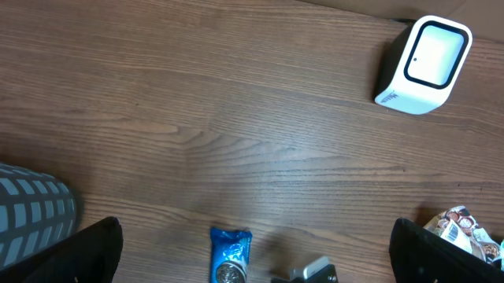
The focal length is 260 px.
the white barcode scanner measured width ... 0.10 metres
